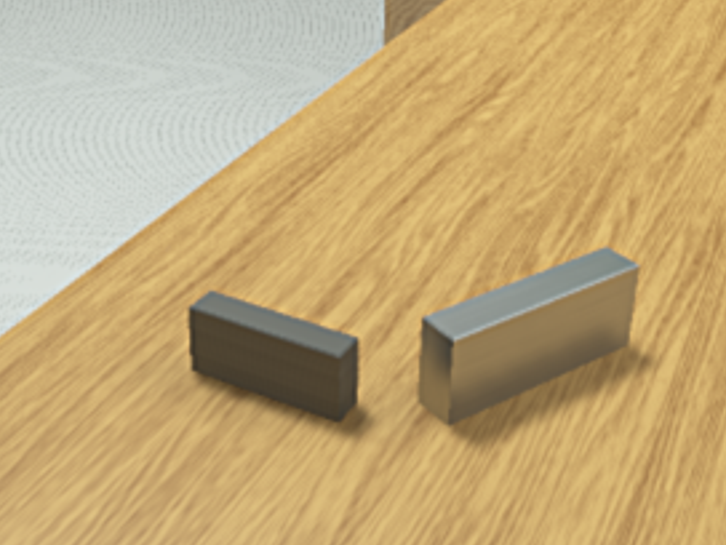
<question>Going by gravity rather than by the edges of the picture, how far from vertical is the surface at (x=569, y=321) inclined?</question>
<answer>~0 deg</answer>
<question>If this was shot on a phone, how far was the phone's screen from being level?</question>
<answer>~59 deg</answer>
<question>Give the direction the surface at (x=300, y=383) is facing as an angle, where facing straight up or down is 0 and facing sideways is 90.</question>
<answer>~90 deg</answer>
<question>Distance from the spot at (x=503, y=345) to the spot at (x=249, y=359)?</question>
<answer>~10.5 centimetres</answer>
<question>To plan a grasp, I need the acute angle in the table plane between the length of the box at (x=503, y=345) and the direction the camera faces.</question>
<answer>~54 deg</answer>
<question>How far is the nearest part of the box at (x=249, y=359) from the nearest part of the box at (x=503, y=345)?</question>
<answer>~2.5 centimetres</answer>
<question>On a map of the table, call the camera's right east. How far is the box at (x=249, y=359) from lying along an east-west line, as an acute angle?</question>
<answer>~28 deg</answer>
